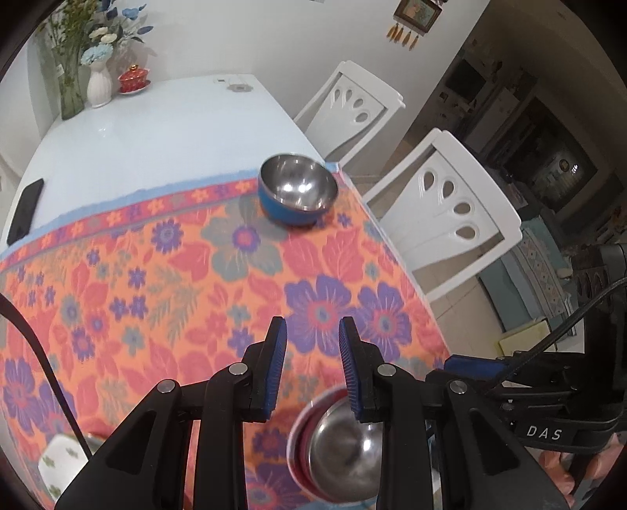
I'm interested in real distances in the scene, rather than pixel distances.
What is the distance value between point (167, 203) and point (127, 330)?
0.20 metres

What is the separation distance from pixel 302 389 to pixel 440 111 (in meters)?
4.52

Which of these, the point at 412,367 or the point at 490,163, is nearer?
the point at 412,367

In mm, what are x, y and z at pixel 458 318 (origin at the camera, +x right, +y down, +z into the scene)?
(1007, 388, 1395)

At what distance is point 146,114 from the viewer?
433mm

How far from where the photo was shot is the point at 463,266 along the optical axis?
5.472 ft

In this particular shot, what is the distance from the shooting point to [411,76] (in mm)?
958

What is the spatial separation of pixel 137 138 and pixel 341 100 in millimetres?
662

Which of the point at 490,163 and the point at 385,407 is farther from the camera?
the point at 490,163

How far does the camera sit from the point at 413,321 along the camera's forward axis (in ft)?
1.13

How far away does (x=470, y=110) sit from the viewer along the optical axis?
3.12 meters

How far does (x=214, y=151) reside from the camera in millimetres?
418

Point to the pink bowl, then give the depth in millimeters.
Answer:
(299, 431), 168 millimeters

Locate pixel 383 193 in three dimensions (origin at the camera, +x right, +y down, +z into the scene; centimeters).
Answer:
(21.8, -20.6, 68.7)

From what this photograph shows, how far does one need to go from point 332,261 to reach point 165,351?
0.26 metres

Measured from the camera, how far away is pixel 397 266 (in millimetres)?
388

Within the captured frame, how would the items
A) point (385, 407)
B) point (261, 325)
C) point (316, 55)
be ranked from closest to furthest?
point (385, 407), point (261, 325), point (316, 55)

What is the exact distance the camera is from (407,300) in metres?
0.36

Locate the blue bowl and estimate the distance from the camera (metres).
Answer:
[296,193], 0.375 metres
